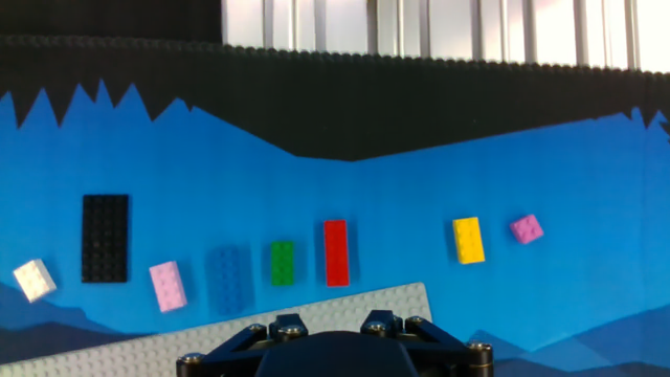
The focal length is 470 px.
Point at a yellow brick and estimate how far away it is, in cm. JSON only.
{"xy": [466, 225], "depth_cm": 34.5}
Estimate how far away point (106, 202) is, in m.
0.348
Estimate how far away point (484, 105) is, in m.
0.359
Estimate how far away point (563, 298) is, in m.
0.352
